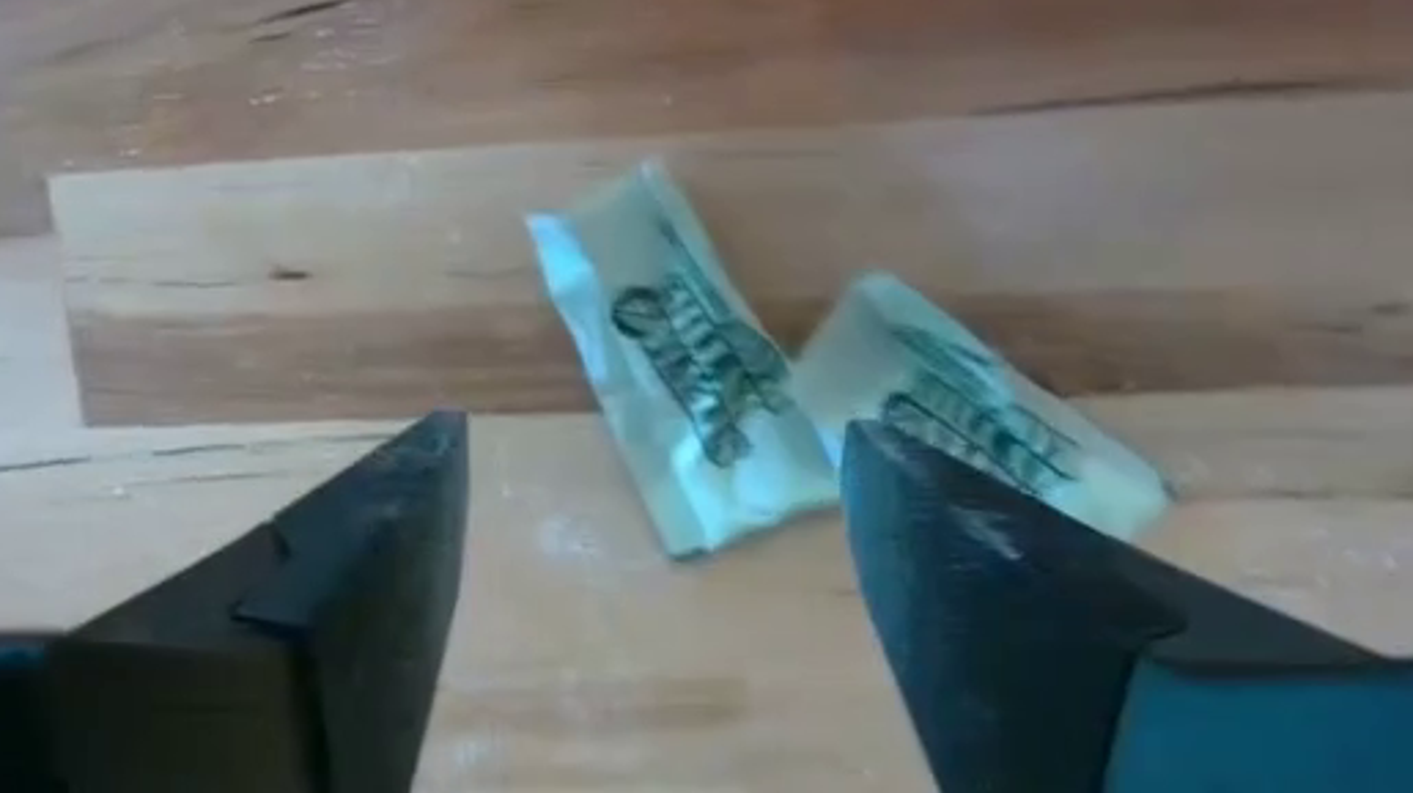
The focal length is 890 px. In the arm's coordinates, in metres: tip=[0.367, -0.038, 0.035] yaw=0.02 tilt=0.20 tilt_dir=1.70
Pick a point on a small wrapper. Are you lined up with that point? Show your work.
Small wrapper: pixel (681, 358)
Going straight down, the gripper lands at: (657, 396)
Error right in the picture ≈ 0.004 m
Error up in the picture ≈ 0.007 m
Picture right, in the arm's axes = (cos(yaw), sin(yaw)) = (cos(0.02), sin(0.02)) = (1.000, 0.020)
Picture up, in the arm's axes = (-sin(yaw), cos(yaw)) = (-0.020, 1.000)
Move = error right · picture right + error up · picture up = 0.004 · (1.000, 0.020) + 0.007 · (-0.020, 1.000) = (0.004, 0.007) m
New position = tip + move = (0.367, -0.038) + (0.004, 0.007) = (0.371, -0.031) m
Distance to move = √(0.004² + 0.007²) = 0.008 m
Lined up (within 0.02 m)? 0.008 < 0.02, so yes
